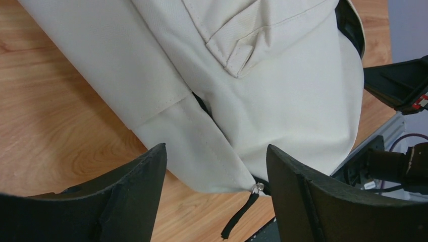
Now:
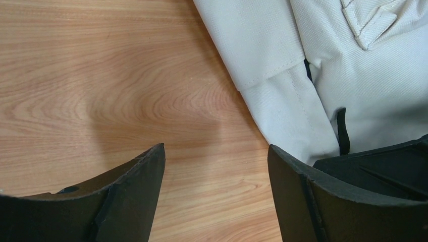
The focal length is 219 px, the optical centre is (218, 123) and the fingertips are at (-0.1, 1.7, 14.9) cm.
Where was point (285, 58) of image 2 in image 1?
[171, 93]
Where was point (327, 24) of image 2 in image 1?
[197, 59]
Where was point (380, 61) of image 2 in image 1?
[254, 86]
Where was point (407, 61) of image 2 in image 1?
[276, 85]
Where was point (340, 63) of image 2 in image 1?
[221, 91]
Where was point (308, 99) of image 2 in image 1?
[207, 130]
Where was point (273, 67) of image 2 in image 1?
[161, 101]
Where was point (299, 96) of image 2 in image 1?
[198, 128]
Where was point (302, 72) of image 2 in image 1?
[194, 104]
